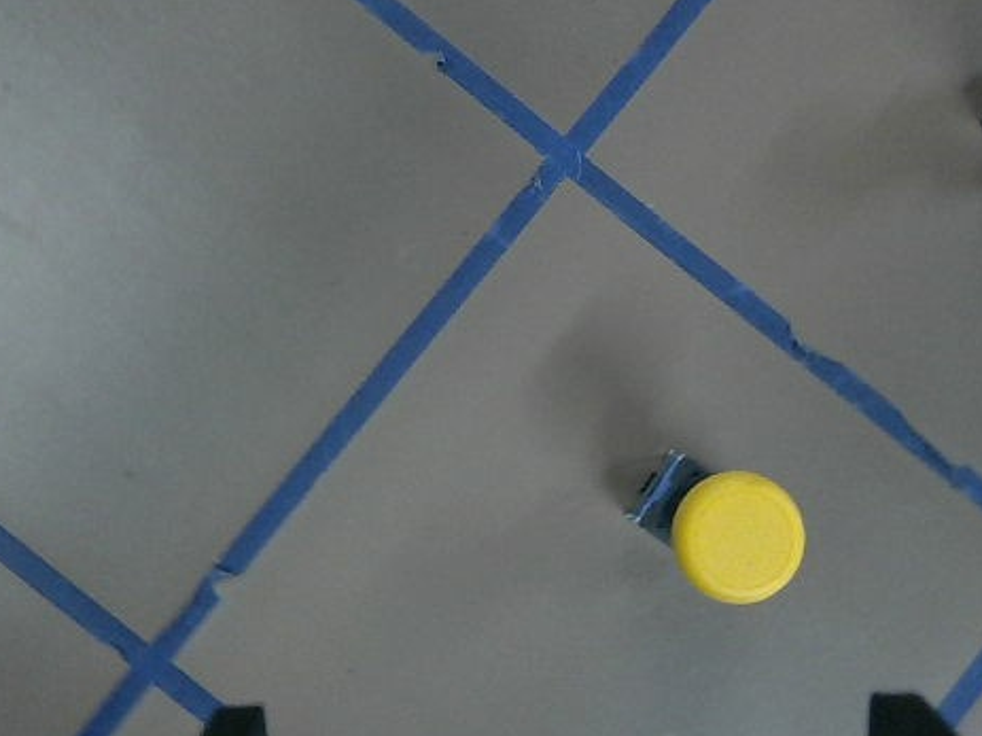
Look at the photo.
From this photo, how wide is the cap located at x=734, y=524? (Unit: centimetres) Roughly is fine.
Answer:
4cm
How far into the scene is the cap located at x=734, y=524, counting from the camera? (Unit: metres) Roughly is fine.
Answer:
0.29m
